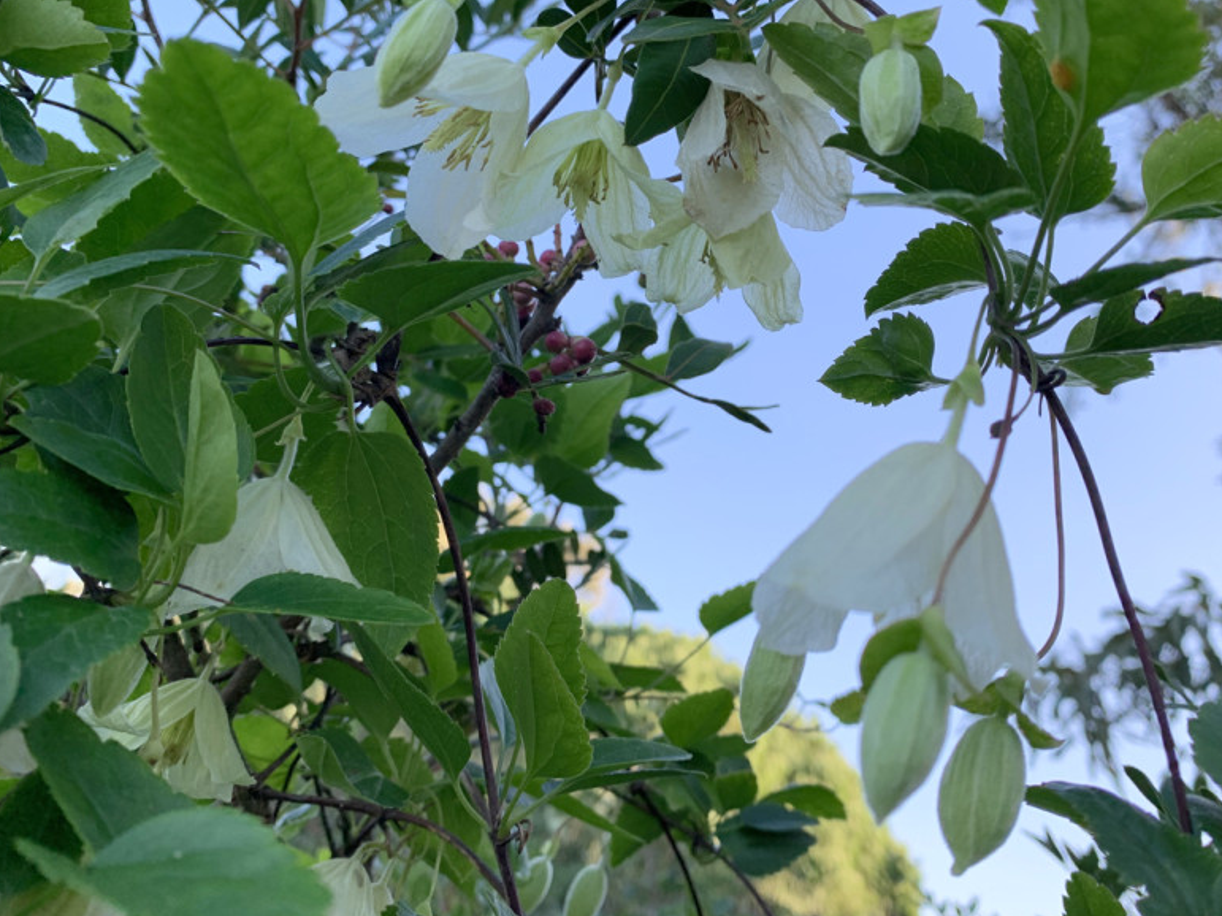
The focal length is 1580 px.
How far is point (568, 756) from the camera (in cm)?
32.6
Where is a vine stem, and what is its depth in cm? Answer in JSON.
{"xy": [474, 658], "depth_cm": 32.7}
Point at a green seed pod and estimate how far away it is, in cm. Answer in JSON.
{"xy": [902, 728], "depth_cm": 23.3}
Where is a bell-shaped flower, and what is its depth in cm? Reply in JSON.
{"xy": [901, 564], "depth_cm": 25.1}
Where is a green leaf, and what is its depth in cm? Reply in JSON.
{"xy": [252, 148], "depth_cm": 26.2}
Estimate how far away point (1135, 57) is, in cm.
24.2
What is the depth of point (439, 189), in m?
0.361
